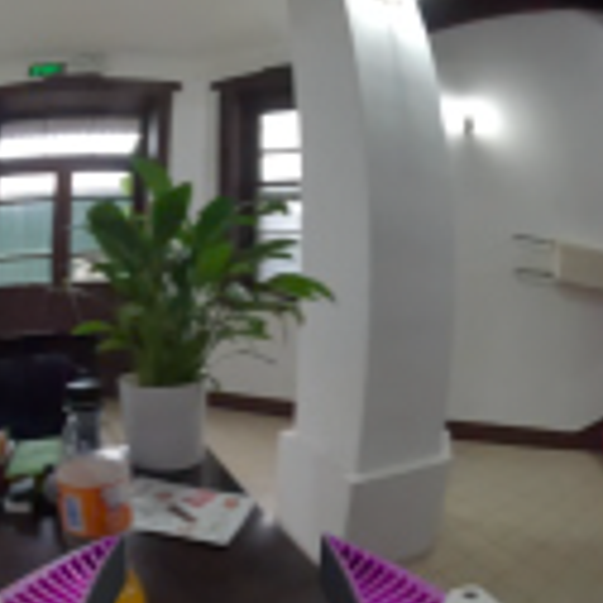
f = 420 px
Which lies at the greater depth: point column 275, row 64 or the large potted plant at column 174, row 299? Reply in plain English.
Between the large potted plant at column 174, row 299 and point column 275, row 64, the one that lies farther from the camera is point column 275, row 64.

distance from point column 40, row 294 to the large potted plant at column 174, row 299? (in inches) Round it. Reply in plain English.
Measured in 3D, the distance from point column 40, row 294 to the large potted plant at column 174, row 299 is 126 inches.

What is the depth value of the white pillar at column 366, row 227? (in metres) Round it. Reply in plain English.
Seen from the camera, the white pillar at column 366, row 227 lies at a depth of 1.33 metres.

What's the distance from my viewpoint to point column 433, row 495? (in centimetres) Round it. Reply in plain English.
The z-distance from the camera to point column 433, row 495 is 149 centimetres.

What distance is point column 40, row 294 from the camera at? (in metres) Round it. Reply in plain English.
Point column 40, row 294 sits 3.21 metres from the camera.

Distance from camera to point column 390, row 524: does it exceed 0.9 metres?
yes

